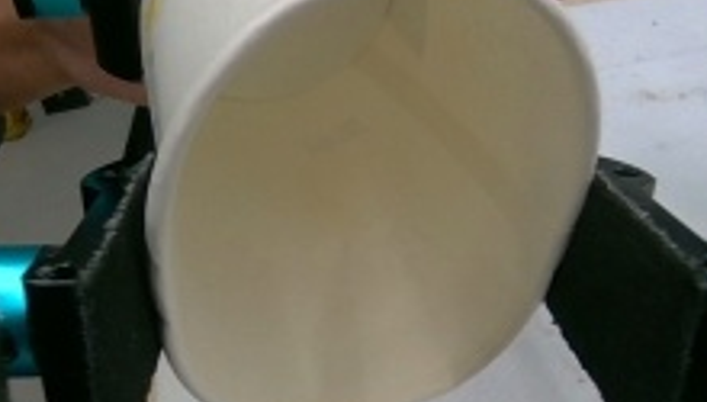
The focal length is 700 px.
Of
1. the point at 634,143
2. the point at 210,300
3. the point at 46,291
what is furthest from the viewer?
the point at 634,143

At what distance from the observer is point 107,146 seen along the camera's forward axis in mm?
2107

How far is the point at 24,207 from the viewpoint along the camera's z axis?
71.28 inches

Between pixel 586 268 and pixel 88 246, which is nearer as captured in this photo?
pixel 88 246

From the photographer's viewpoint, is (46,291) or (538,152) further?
(538,152)

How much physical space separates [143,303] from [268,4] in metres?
0.041

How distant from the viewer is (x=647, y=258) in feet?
0.284

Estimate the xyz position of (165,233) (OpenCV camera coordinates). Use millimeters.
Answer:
(-22, 4, 82)

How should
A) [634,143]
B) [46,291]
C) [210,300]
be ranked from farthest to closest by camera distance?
[634,143], [210,300], [46,291]

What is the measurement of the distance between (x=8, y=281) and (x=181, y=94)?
3.0 centimetres

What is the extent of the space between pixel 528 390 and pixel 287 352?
0.146m

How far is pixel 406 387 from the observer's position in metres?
0.106

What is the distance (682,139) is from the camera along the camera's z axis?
0.363m

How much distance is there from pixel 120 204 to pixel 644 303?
0.065 metres

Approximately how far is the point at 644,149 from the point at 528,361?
0.550 ft

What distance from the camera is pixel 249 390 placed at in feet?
0.316

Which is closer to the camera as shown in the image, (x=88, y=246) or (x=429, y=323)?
(x=88, y=246)

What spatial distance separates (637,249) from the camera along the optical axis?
0.089m

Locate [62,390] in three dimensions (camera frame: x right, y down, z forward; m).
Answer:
(-0.031, 0.020, 0.072)

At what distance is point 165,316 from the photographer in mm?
87

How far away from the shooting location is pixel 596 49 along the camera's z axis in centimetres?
48.7

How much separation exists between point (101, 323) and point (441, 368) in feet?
0.182

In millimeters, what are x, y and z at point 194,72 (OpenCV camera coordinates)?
(-17, -13, 72)
